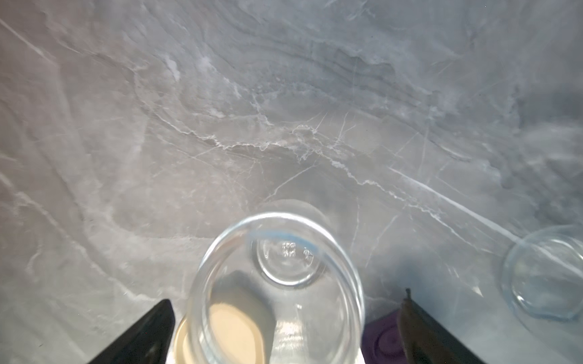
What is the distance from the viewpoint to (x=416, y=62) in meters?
0.191

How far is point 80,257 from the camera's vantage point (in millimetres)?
214

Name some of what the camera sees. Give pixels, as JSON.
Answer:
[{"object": "empty clear jar", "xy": [277, 300]}]

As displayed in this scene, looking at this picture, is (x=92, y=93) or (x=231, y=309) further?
(x=92, y=93)

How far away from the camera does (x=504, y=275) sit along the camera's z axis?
0.615 feet

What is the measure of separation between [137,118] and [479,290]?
0.330 metres

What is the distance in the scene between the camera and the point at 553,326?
0.608 feet

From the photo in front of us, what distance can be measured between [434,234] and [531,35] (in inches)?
6.55

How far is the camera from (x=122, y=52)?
8.26 inches

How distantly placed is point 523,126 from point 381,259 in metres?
0.151

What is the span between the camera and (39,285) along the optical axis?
217mm

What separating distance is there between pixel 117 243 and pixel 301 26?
0.253m

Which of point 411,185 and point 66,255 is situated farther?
point 66,255

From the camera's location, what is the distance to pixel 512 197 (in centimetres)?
18.7

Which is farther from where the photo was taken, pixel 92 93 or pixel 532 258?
pixel 92 93

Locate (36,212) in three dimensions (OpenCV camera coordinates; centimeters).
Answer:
(-25.3, 2.8, 21.7)

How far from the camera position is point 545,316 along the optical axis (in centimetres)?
18.6

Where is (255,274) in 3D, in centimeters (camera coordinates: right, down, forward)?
(-3.3, 7.7, 20.0)
